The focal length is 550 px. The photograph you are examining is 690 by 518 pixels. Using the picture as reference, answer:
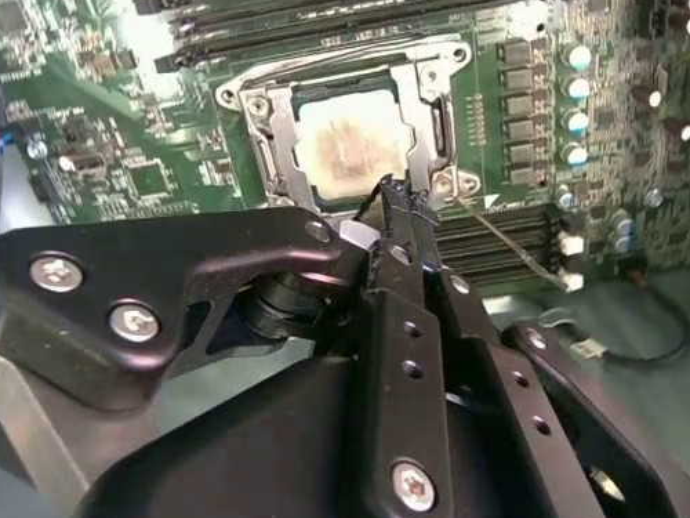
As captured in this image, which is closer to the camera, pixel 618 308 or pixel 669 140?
pixel 669 140

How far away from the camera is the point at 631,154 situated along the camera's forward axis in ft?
0.76

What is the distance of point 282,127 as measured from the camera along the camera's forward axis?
0.22 meters

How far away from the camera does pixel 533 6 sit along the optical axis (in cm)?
20.1

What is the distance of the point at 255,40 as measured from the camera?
0.684 ft

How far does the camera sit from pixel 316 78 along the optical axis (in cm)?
21.5

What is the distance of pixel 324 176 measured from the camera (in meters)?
0.23

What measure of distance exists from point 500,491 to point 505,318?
0.639 feet

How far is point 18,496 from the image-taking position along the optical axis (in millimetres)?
221

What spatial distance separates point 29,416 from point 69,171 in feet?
0.66

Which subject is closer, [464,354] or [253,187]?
[464,354]

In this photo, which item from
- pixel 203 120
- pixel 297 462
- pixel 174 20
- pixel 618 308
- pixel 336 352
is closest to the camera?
pixel 297 462

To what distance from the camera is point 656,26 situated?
0.20 m

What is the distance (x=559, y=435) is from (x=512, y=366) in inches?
0.61

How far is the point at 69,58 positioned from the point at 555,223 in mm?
211

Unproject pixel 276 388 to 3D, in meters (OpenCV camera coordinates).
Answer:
(-0.009, 0.018, 0.076)

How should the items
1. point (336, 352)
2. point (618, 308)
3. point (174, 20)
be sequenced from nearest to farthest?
point (336, 352) → point (174, 20) → point (618, 308)

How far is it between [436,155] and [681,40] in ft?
0.34

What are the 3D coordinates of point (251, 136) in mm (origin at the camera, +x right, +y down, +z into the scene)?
(-38, -51, 225)

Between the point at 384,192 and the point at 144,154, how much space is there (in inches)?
5.13

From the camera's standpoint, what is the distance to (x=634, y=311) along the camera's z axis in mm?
243

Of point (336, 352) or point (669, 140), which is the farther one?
point (669, 140)

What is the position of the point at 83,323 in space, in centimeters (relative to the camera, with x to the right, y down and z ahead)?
(-3.1, 0.8, 6.6)
